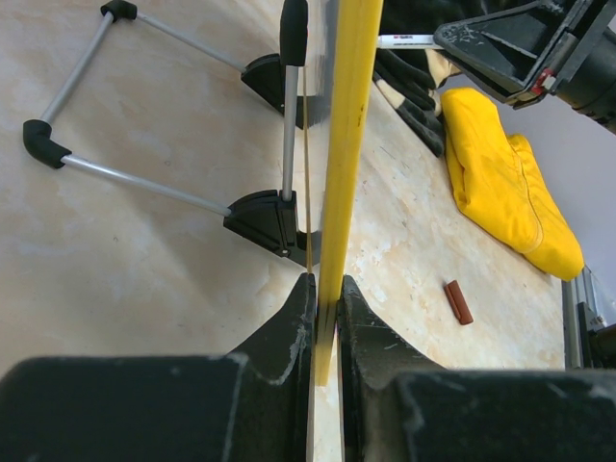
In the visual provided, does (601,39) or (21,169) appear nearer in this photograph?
(21,169)

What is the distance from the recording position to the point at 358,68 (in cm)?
6.9

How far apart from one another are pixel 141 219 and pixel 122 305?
0.048 metres

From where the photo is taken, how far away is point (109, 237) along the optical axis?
0.654 feet

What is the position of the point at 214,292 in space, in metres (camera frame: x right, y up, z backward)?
(-0.049, -0.032, -0.221)

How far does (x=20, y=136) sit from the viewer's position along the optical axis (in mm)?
197

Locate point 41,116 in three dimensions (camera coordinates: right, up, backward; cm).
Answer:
(-13.1, 5.6, -20.9)

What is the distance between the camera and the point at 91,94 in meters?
0.237

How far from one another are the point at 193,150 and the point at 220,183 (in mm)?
27

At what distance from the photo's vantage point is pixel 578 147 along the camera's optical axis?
29.13 inches

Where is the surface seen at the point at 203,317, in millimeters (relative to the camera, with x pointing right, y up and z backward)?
(-52, -43, -209)

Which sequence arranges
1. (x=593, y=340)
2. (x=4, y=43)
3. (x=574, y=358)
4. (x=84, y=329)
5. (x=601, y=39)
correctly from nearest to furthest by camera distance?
(x=84, y=329) → (x=4, y=43) → (x=601, y=39) → (x=574, y=358) → (x=593, y=340)

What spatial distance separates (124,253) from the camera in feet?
0.655

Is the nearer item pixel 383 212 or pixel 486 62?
pixel 486 62

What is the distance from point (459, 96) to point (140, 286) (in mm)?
570

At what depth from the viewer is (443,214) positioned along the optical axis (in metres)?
0.477

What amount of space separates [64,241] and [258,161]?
0.146 metres

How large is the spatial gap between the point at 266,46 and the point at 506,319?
37.7 centimetres

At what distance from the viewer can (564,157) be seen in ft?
2.485

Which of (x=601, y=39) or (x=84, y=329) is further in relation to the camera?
(x=601, y=39)

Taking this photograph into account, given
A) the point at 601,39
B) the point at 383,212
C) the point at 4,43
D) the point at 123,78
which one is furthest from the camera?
the point at 383,212

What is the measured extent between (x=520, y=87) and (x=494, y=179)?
0.844 feet

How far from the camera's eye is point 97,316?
17.8cm
